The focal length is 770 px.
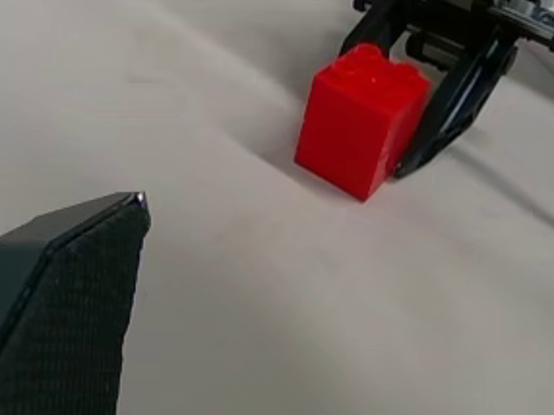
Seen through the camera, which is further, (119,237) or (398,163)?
(398,163)

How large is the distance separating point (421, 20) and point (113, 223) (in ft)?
0.836

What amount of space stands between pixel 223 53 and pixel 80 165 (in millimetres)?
94

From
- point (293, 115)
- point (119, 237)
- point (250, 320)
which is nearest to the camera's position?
point (119, 237)

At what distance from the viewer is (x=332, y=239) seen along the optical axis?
9.95 inches

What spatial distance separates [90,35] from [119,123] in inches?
2.22

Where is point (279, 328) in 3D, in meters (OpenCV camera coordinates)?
(0.001, 0.034, 0.220)

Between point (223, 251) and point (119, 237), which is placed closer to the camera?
point (119, 237)

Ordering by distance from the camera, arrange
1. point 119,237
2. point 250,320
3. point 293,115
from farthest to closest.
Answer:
point 293,115 > point 250,320 > point 119,237

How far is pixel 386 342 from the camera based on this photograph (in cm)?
22.4

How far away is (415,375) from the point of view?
8.55 inches

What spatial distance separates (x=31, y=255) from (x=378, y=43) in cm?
24.9

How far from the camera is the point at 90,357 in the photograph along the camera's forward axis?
0.084m

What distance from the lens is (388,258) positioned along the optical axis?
0.251 metres

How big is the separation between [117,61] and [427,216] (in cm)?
13.4

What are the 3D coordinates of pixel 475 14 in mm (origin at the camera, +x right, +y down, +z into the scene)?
(81, -79, 303)

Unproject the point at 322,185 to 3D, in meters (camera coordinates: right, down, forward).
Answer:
(0.017, -0.008, 0.272)

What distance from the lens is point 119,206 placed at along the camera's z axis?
0.099 meters

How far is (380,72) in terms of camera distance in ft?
0.842

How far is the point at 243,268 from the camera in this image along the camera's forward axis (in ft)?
0.771

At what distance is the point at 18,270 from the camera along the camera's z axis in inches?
2.99

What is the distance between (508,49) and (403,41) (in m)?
0.052
